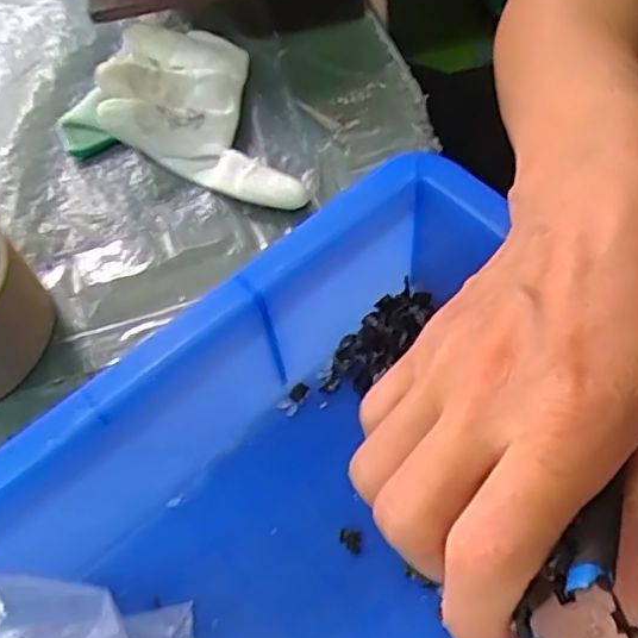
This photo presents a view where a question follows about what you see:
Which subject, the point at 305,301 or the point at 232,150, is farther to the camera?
the point at 232,150

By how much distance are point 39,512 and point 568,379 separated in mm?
165

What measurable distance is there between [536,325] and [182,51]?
288mm

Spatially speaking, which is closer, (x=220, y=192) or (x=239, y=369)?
(x=239, y=369)

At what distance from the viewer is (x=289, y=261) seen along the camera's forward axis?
0.23 metres

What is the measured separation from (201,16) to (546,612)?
0.37 metres

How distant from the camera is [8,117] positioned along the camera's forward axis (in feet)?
1.33

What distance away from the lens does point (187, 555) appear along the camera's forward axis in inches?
10.04

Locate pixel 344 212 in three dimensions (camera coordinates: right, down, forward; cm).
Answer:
(0.9, -3.7, 24.3)

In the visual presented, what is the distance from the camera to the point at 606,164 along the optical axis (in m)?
0.20

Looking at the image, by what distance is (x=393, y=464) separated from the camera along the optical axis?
0.19 m

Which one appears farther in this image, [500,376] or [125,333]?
[125,333]

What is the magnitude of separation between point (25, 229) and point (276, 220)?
128 mm

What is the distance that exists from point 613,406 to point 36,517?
0.571ft

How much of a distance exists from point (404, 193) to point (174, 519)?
149mm

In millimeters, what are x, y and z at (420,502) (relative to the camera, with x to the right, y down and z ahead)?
(26, 46, 175)

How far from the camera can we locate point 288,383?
0.934 ft

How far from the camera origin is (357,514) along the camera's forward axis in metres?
0.26

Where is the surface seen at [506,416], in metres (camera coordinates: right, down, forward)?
(0.046, 0.024, 0.169)

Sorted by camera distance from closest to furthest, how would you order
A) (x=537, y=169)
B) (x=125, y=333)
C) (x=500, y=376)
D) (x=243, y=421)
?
(x=500, y=376) → (x=537, y=169) → (x=243, y=421) → (x=125, y=333)

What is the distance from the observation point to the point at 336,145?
36.6 cm

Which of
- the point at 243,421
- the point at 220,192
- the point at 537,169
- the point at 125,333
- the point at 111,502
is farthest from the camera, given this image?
the point at 220,192

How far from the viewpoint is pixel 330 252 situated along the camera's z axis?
0.24m
